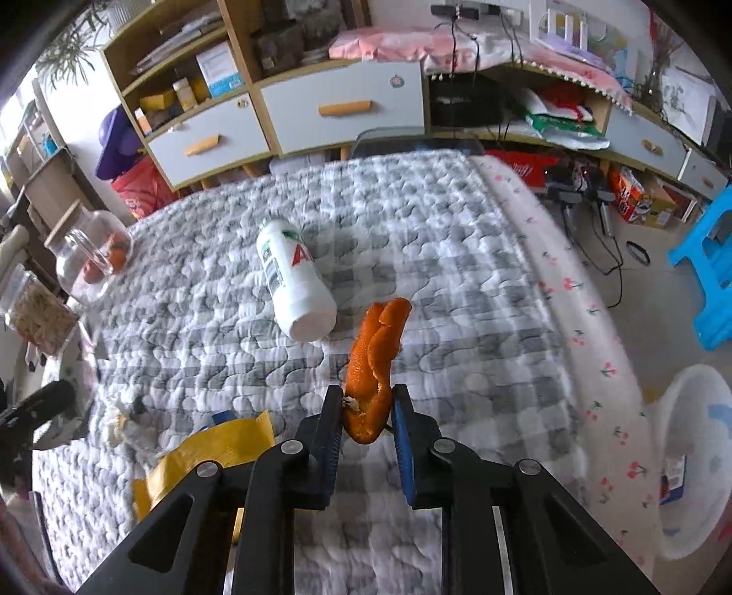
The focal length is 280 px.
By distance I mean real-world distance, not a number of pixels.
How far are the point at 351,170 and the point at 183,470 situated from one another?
12.26 inches

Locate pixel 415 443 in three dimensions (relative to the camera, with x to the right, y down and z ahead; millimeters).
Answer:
(14, 36, 78)

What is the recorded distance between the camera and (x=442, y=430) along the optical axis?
14.3cm

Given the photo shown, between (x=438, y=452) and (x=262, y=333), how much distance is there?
0.16 meters

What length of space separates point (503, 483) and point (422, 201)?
23.7 centimetres

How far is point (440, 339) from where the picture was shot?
17.0 centimetres

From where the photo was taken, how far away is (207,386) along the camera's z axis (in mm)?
178

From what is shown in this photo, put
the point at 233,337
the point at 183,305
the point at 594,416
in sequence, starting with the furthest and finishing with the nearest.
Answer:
1. the point at 183,305
2. the point at 233,337
3. the point at 594,416

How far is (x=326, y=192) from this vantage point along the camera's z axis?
26.6 centimetres

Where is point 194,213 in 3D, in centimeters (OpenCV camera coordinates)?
(-22.3, -13.9, 29.5)

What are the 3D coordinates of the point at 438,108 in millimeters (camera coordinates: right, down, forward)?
(170, -507, 514)

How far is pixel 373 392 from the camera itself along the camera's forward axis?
0.367ft

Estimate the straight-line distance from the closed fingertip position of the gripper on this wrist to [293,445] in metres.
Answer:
0.06

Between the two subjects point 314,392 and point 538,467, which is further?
point 314,392

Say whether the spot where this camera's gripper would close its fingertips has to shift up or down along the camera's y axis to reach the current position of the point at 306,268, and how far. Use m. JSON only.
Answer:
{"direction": "up", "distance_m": 0.070}

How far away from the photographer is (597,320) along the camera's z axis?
0.527ft

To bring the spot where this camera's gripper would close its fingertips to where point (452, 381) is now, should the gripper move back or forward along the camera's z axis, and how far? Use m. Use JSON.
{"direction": "forward", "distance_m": 0.026}

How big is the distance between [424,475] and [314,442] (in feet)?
0.11

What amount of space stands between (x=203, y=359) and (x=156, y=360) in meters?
0.06

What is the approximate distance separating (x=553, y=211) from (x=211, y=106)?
95.0 cm

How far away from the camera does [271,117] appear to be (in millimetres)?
515

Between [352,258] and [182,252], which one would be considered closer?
[352,258]

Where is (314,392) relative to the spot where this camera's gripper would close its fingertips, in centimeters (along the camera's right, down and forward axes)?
(-3.3, 0.6, 3.6)

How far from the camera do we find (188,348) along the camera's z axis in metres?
0.20

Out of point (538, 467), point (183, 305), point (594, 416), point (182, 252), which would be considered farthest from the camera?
point (182, 252)

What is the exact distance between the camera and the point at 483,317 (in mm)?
173

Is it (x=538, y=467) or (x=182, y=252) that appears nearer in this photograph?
(x=538, y=467)
